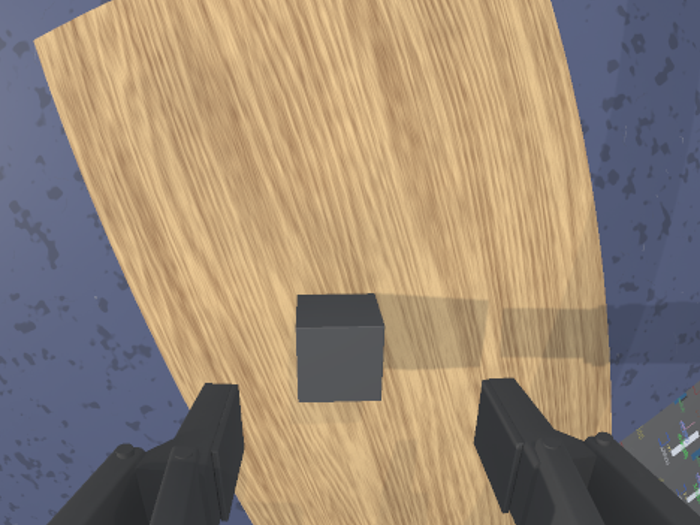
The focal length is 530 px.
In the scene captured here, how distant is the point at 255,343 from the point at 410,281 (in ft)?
0.245

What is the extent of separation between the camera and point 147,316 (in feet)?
0.745

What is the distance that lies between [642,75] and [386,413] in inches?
7.95

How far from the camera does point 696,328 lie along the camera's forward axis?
254 millimetres

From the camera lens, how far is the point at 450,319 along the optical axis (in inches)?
9.40

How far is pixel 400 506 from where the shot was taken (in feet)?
0.899

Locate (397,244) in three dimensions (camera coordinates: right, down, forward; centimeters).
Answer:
(2.0, -0.8, 22.5)

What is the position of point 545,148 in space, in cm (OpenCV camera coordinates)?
(8.4, -4.9, 21.7)

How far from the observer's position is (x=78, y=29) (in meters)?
0.185

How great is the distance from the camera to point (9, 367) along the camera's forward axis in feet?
0.755

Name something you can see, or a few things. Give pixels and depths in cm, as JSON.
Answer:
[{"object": "block", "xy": [338, 347], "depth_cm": 20.1}]

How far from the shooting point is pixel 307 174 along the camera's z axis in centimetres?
21.3

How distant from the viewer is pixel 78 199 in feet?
0.682
